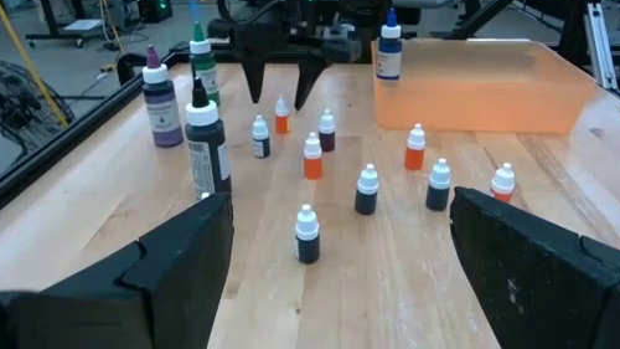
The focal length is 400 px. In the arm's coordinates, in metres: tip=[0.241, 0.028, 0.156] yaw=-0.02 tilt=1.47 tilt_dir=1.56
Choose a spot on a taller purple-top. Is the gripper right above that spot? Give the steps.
Taller purple-top: at (160, 99)
Spot straight below the gripper: below the picture
Gap right in the picture ≈ -0.177 m
Gap up in the picture ≈ 0.339 m
Picture right, in the arm's axes = (cos(yaw), sin(yaw)) = (cos(-0.02), sin(-0.02)) = (1.000, -0.020)
Picture up, in the arm's axes = (-sin(yaw), cos(yaw)) = (0.020, 1.000)
Move = gap right × picture right + gap up × picture up = -0.177 × (1.000, -0.020) + 0.339 × (0.020, 1.000) = (-0.170, 0.343) m
Target = tip + move = (0.241, 0.028) + (-0.170, 0.343) = (0.071, 0.371) m
Distance to move = √((-0.170)² + 0.343²) = 0.383 m
Lined up (within 0.02 m)? 0.383 ≥ 0.02, so no
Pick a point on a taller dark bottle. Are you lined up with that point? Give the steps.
Taller dark bottle: at (205, 144)
Spot straight below the gripper: below the picture
Gap right in the picture ≈ -0.101 m
Gap up in the picture ≈ 0.226 m
Picture right, in the arm's axes = (cos(yaw), sin(yaw)) = (cos(-0.02), sin(-0.02)) = (1.000, -0.020)
Picture up, in the arm's axes = (-sin(yaw), cos(yaw)) = (0.020, 1.000)
Move = gap right × picture right + gap up × picture up = -0.101 × (1.000, -0.020) + 0.226 × (0.020, 1.000) = (-0.096, 0.228) m
Target = tip + move = (0.241, 0.028) + (-0.096, 0.228) = (0.145, 0.256) m
Distance to move = √((-0.096)² + 0.228²) = 0.247 m
Lined up (within 0.02 m)? 0.247 ≥ 0.02, so no
